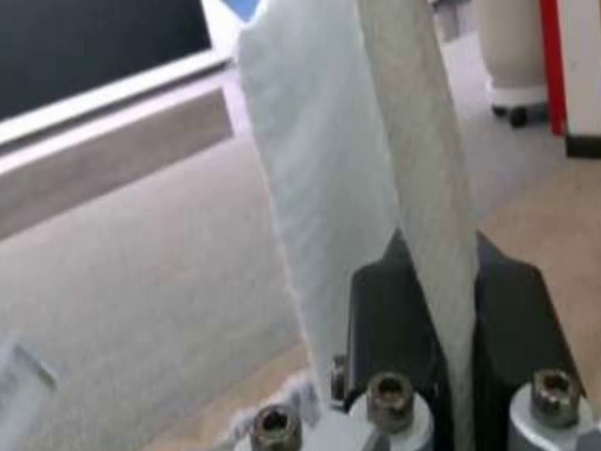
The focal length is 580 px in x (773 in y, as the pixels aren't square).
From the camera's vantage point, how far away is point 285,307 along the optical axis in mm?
1370

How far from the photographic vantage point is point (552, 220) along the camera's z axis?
1.227 m

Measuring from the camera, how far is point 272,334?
1290 millimetres

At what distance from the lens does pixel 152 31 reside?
17.922 feet

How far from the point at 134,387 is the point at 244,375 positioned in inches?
10.77

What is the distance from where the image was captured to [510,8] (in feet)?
5.776

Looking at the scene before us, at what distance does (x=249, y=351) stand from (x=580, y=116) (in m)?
0.941

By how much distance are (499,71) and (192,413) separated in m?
1.314

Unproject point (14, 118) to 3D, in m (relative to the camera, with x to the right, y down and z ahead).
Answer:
(-2.351, -0.666, 5.227)

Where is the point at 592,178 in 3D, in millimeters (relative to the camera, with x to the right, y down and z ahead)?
(714, -88, 1330)

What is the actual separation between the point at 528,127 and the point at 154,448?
135.6cm

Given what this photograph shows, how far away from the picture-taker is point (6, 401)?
10.07 inches

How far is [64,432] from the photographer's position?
1231 millimetres

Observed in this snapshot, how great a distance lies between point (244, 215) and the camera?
2.066m

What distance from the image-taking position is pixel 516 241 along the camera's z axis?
1.200m

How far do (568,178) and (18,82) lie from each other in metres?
4.914

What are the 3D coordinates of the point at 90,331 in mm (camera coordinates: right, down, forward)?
(-548, 213, 1618)
